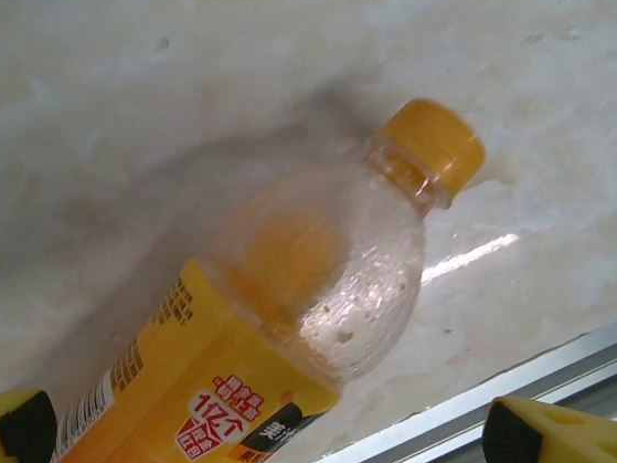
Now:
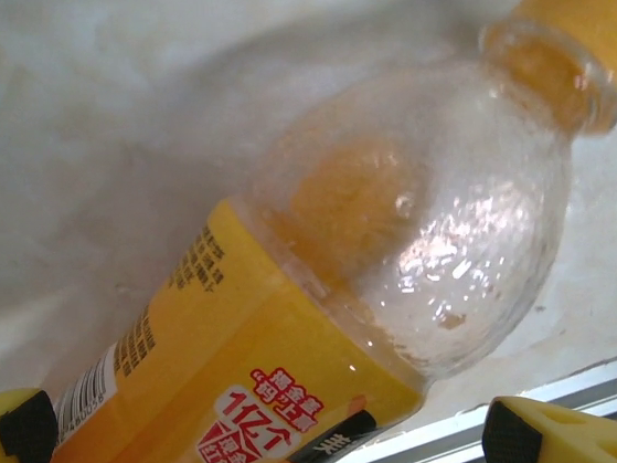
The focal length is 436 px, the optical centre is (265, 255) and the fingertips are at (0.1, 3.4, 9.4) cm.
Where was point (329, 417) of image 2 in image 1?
[268, 408]
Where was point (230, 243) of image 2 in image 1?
[196, 290]
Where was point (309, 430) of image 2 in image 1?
[255, 419]
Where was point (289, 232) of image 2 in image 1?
[238, 281]
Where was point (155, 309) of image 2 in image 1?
[142, 340]
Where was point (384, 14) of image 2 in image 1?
[302, 124]
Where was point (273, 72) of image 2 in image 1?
[222, 168]
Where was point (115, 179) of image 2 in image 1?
[108, 252]
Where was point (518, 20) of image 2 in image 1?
[383, 139]
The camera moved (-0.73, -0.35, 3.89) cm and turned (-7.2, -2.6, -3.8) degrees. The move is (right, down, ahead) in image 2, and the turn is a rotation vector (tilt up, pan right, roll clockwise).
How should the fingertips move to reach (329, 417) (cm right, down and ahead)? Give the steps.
Same point in image 1: (268, 408)
Lens distortion: small
With the camera's turn undone = (268, 408) rotated by (7.2, 2.6, 3.8) degrees = (279, 349)
Shift in y = 349 - 417 = -68 px
Pixels from centre = 349 - 255 = 94 px
Depth = (focal length × move down - pixels from centre × move ahead) / shift = (436 × (-0.35) - 94 × 3.89) / (-68) = (-152.6 - 365.66) / (-68) = -518.26 / (-68) = 7.6 cm
Right of the camera = (x - centre x) × depth / focal length = (329 - 265) × 7.6 / 436 = 1.1 cm
Down from the camera = (y - centre y) × depth / focal length = (417 - 255) × 7.6 / 436 = 2.8 cm
Offset = (right, down, depth) - fingertips = (1.1, 2.8, 7.6) - (0.1, 3.4, 9.4) = (1.0, -0.6, -1.8) cm
Would closing now pinch that exact spot? maybe
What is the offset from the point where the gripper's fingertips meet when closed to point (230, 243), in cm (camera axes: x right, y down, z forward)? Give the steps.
Same point in image 1: (196, 290)
Lens distortion: small
With the camera's turn undone = (196, 290) rotated by (7.2, 2.6, 3.8) degrees = (216, 231)
Shift in x = 216 - 230 = -14 px
Pixels from centre = 216 - 265 = -49 px
Depth = (focal length × move right - pixels from centre × move ahead) / shift = (436 × (-0.73) - (-49) × 3.89) / (-14) = (-318.28 - (-190.61)) / (-14) = -127.67 / (-14) = 9.1 cm
Right of the camera = (x - centre x) × depth / focal length = (230 - 265) × 9.1 / 436 = -0.7 cm
Down from the camera = (y - centre y) × depth / focal length = (243 - 255) × 9.1 / 436 = -0.3 cm
Offset = (right, down, depth) - fingertips = (-0.7, -0.3, 9.1) - (0.1, 3.4, 9.4) = (-0.8, -3.7, -0.3) cm
Would closing now pinch that exact spot? no
